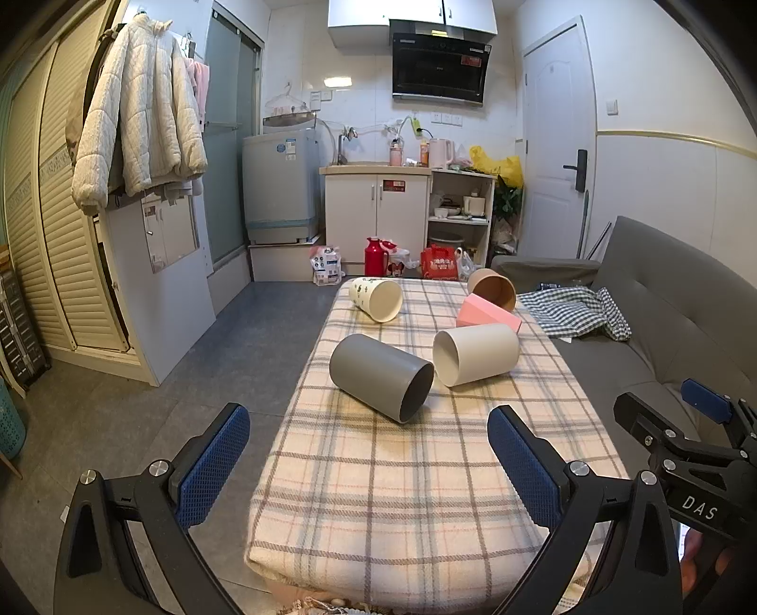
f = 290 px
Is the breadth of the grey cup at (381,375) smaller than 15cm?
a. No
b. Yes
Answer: b. Yes
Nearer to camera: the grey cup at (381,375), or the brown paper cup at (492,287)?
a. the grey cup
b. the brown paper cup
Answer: a. the grey cup
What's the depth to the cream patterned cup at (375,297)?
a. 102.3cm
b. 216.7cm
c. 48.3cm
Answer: c. 48.3cm
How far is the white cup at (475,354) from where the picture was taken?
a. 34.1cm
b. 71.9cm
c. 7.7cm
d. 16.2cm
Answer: a. 34.1cm
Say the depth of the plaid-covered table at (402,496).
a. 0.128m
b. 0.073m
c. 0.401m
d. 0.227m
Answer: d. 0.227m
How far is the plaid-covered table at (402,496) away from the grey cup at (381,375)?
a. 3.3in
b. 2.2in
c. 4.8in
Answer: c. 4.8in
